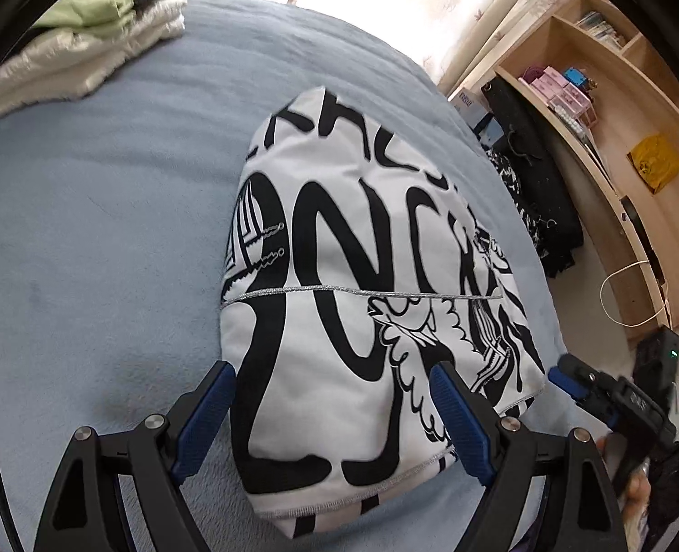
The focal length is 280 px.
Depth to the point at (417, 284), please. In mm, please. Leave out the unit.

185

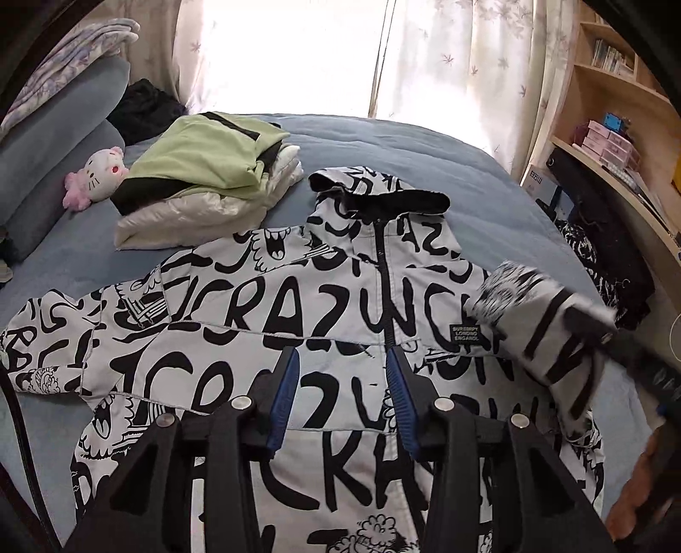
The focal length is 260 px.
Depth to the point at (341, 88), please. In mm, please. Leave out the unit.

928

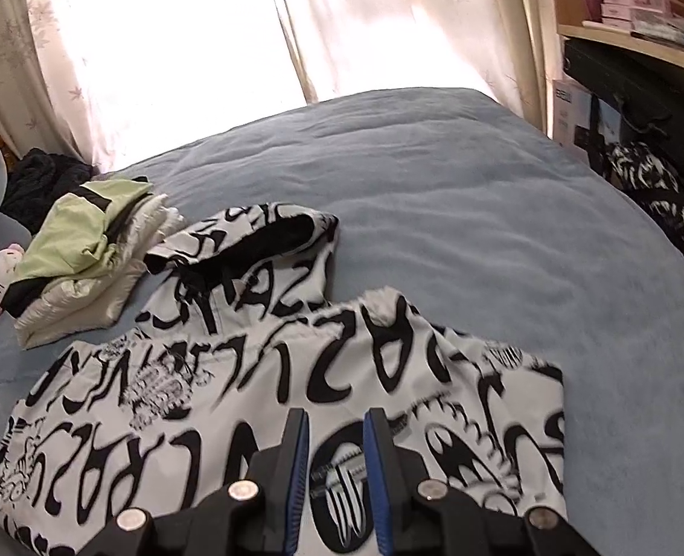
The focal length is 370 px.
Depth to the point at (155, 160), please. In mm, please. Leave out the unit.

1144

